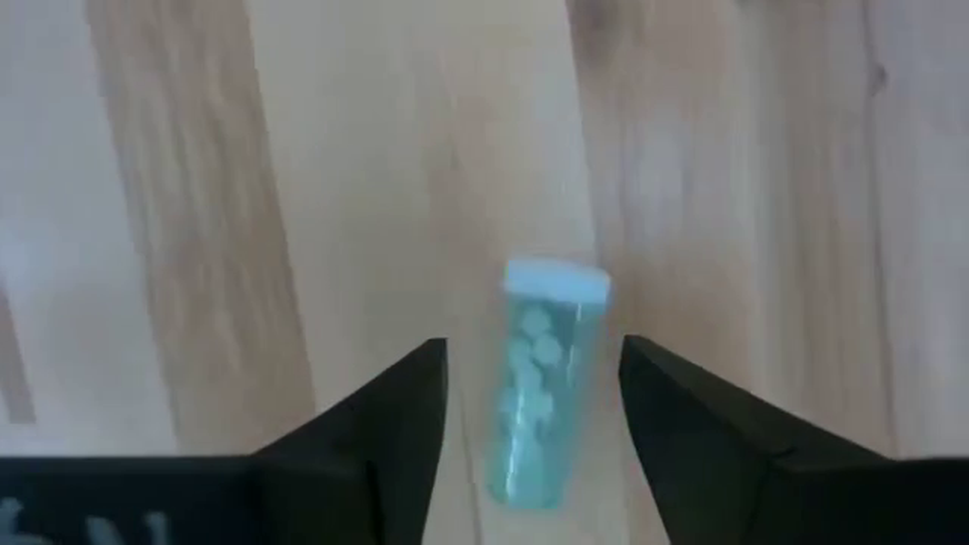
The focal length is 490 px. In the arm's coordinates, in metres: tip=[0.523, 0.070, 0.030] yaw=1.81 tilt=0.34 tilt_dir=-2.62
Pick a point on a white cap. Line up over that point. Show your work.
White cap: pixel (542, 279)
Going straight down, the gripper lands at: (539, 346)
Gap right in the image ≈ 0.000 m
Gap up in the image ≈ 0.016 m
Image right, in the arm's axes = (cos(yaw), sin(yaw)) = (cos(1.81), sin(1.81)) = (-0.237, 0.972)
Image up, in the arm's axes = (-sin(yaw), cos(yaw)) = (-0.972, -0.237)
Move = gap right × image right + gap up × image up = 0.000 × (-0.237, 0.972) + 0.016 × (-0.972, -0.237) = (-0.016, -0.004) m
New position = tip + move = (0.523, 0.070) + (-0.016, -0.004) = (0.507, 0.066) m
Length of the move = √((-0.016)² + (-0.004)²) = 0.016 m
Already lined up (within 0.02 m)? 0.016 < 0.02, so yes
